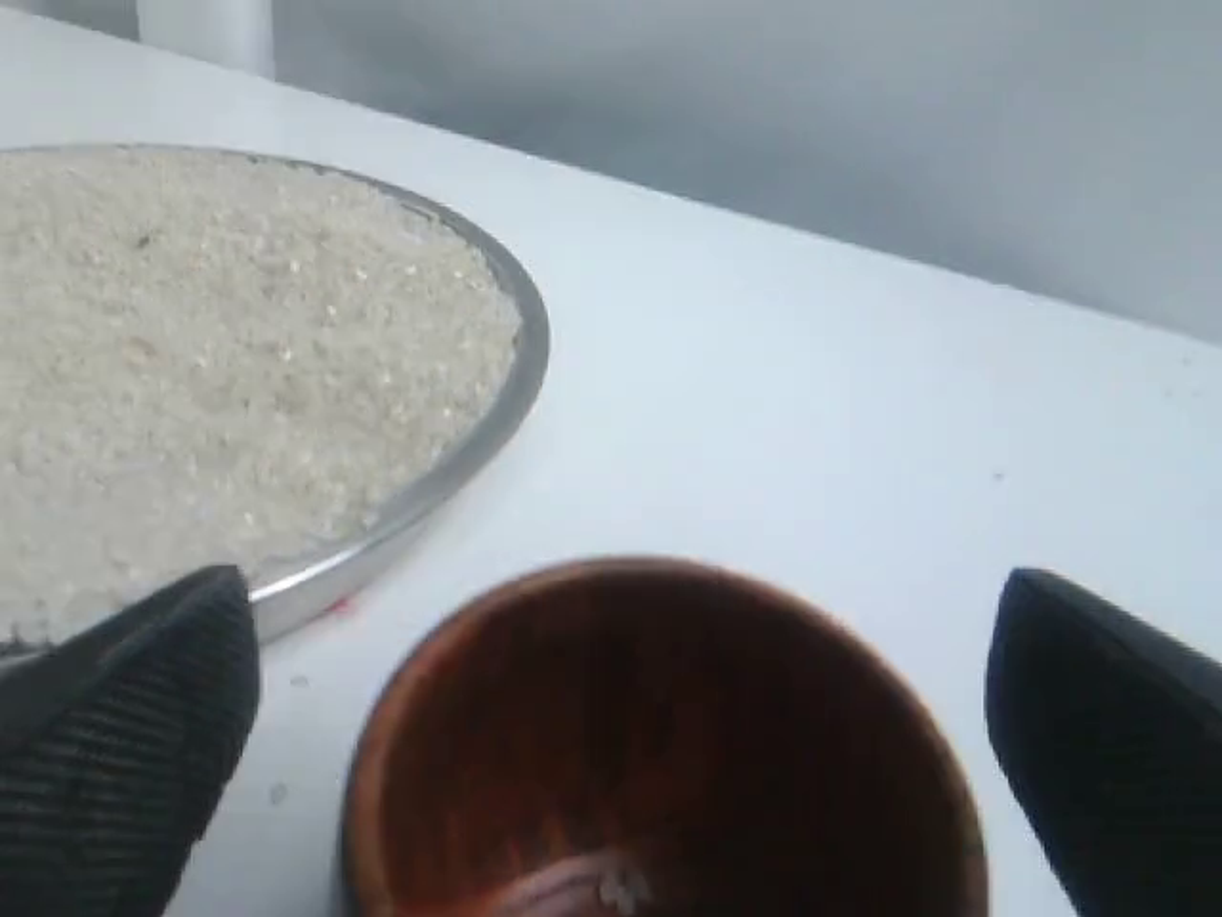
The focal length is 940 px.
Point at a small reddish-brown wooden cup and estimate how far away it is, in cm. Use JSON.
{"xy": [659, 747], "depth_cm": 13.7}
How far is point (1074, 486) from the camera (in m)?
0.29
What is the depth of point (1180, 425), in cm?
33.6
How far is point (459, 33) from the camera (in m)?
0.53
